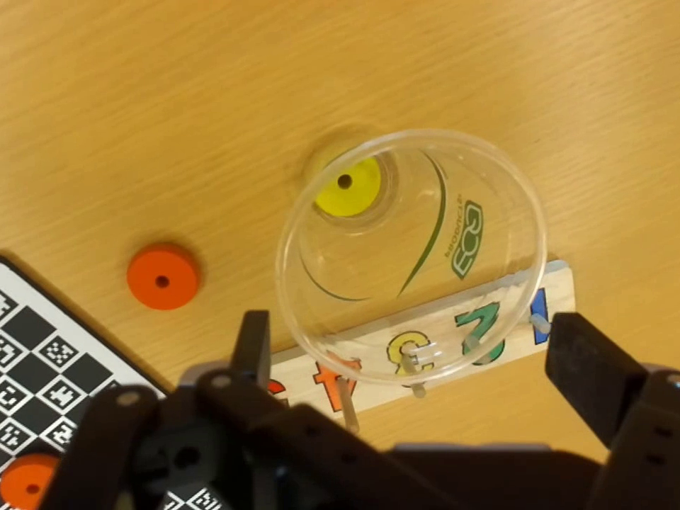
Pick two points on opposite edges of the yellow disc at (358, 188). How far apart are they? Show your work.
Real span ≈ 3.4 cm
Edges: (324, 211), (380, 174)
Apparent span = √((380 - 324)² + (211 - 174)²) = 67 px
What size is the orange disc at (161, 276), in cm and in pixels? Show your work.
Real span ≈ 3.7 cm
Edges: (127, 276), (198, 276)
Apparent span = 198 - 127 = 71 px
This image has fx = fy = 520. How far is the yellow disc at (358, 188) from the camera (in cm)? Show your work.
Depth = focal length · real span / apparent span = 520 · 3.4 / 67 = 26.4 cm
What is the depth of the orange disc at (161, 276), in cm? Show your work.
Depth = focal length · real span / apparent span = 520 · 3.7 / 71 = 27.1 cm
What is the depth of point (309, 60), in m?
0.246
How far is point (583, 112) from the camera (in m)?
0.273
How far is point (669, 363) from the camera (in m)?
0.356
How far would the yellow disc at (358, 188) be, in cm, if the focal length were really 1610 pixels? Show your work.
Depth = focal length · real span / apparent span = 1610 · 3.4 / 67 = 81.7 cm
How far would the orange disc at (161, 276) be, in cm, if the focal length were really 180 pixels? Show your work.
Depth = focal length · real span / apparent span = 180 · 3.7 / 71 = 9.4 cm
